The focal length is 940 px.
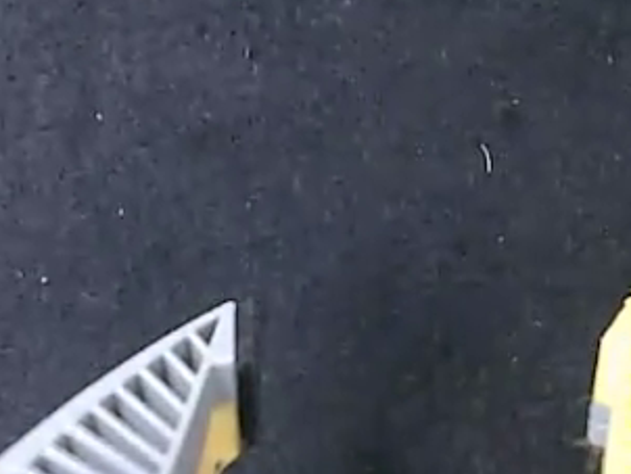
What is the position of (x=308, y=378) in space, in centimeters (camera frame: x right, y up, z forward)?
(-0.1, -2.3, 15.3)

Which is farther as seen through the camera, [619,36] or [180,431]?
[619,36]

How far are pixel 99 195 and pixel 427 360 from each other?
6.3 centimetres

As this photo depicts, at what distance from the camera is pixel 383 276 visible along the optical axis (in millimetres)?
156

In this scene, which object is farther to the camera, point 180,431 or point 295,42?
point 295,42

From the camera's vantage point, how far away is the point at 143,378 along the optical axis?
11.3 centimetres

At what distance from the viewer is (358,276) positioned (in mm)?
157

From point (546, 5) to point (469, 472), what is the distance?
0.267ft

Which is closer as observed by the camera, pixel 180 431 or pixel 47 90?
pixel 180 431

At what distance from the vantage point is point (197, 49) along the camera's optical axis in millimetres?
170

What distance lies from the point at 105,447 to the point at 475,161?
84 mm

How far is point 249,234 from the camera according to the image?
0.160 m

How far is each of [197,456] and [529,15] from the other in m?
0.100

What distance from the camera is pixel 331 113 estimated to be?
0.164 metres

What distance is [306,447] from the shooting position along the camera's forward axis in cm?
15.1

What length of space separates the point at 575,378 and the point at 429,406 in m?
0.023

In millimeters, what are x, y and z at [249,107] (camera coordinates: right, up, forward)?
(-12, 23, 166)

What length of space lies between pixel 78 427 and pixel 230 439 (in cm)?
2.3

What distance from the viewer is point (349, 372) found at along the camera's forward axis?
6.02 inches

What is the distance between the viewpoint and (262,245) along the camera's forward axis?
15.9cm

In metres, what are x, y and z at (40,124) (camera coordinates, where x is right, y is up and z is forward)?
(-0.049, 0.020, 0.169)
